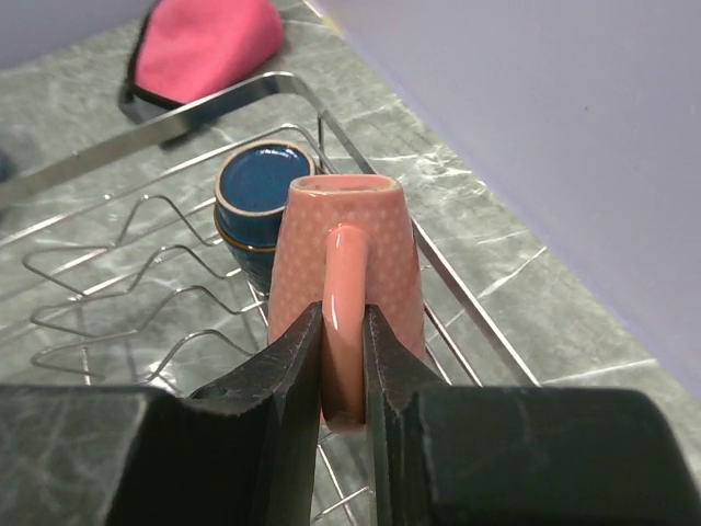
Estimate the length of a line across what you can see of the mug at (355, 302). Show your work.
Physical span ≈ 6.0 cm
Edges: (268, 302), (422, 302)
Span in pixels = 422 - 268 = 154 px
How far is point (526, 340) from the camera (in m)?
0.261
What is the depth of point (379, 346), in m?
0.102
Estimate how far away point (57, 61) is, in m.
0.514
